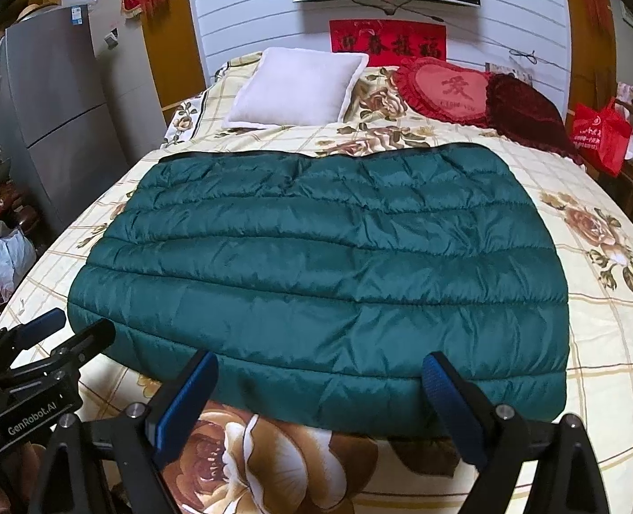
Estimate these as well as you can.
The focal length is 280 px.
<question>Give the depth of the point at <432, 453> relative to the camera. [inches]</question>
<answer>Approximately 5.5 inches.</answer>
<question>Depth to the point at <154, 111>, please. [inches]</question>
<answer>Approximately 48.7 inches.</answer>
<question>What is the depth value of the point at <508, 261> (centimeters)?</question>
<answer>Approximately 15.4 centimeters.</answer>
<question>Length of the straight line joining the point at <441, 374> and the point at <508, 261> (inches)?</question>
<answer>Approximately 4.5 inches.</answer>
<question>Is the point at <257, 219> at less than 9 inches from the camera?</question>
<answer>Yep.</answer>
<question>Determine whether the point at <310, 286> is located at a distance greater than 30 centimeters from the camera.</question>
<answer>Nope.</answer>
